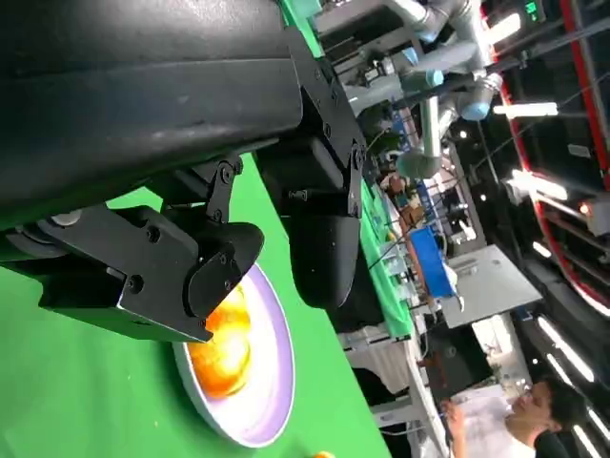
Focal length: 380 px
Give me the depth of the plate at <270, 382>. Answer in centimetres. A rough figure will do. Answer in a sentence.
In this image, the depth of the plate at <270, 382> is roughly 41 centimetres.

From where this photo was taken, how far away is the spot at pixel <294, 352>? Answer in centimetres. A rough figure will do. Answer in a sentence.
From the lens, the spot at pixel <294, 352> is about 51 centimetres away.

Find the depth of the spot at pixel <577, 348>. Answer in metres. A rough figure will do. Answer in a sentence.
From the lens, the spot at pixel <577, 348> is about 4.77 metres away.

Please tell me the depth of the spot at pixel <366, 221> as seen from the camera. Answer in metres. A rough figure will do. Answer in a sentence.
The camera is separated from the spot at pixel <366, 221> by 1.08 metres.

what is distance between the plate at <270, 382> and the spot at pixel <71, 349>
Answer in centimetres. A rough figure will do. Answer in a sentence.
The actual distance between the plate at <270, 382> and the spot at pixel <71, 349> is close to 23 centimetres.

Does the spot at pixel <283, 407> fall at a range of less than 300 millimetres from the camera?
no

